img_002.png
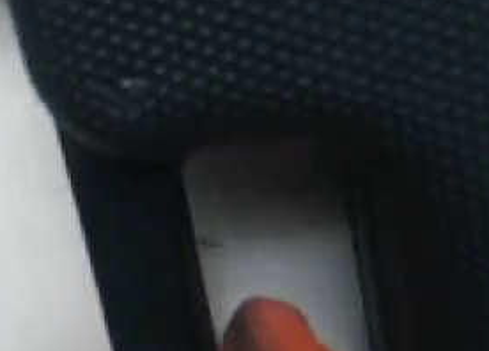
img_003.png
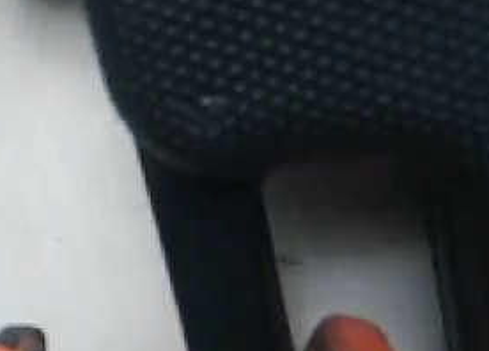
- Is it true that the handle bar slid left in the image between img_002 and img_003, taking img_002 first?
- No
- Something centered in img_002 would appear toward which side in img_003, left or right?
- Right
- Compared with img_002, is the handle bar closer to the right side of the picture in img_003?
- Yes
